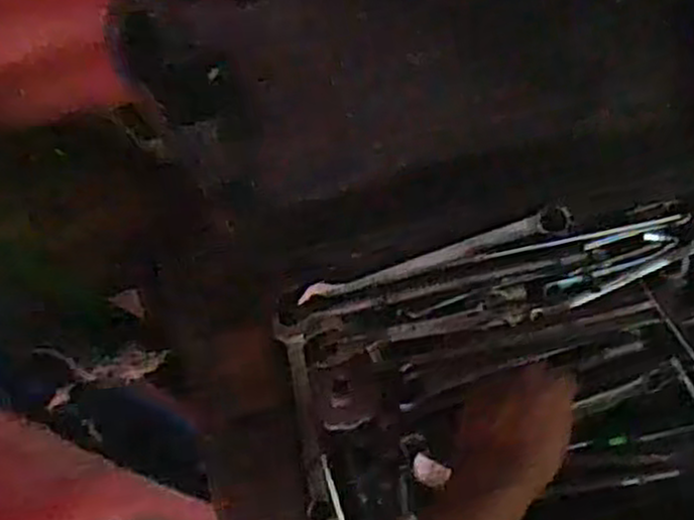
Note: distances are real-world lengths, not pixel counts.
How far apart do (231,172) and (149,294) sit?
13.9 cm

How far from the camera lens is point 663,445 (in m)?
0.681

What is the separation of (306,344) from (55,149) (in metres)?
0.263

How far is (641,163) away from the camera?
0.702 metres

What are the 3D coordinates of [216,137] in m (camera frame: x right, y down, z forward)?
(-0.101, -0.100, 0.681)

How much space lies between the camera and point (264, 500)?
71.8 centimetres

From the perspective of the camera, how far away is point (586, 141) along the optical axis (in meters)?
0.707

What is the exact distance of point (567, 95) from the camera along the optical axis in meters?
0.703

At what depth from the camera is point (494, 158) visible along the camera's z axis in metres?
0.711

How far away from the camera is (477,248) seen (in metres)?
0.712

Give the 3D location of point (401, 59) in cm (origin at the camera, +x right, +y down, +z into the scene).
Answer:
(5.1, -17.2, 69.0)

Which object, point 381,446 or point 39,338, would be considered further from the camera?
point 39,338

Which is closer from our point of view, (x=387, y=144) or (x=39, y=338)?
(x=387, y=144)

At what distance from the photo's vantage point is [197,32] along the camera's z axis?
0.648 metres

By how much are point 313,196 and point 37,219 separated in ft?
0.815

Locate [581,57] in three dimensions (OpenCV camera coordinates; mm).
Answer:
(212, -182, 696)

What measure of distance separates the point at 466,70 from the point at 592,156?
0.458 feet

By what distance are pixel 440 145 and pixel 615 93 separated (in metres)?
0.167

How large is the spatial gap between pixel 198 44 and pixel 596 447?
0.475 m

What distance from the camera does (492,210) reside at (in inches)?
28.13
